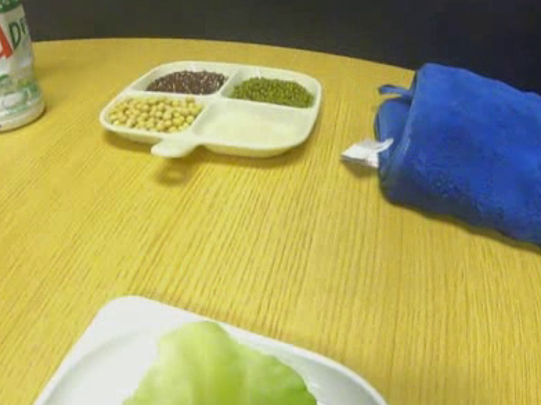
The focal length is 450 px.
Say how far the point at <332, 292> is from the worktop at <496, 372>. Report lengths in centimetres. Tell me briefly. approx 9.2 cm
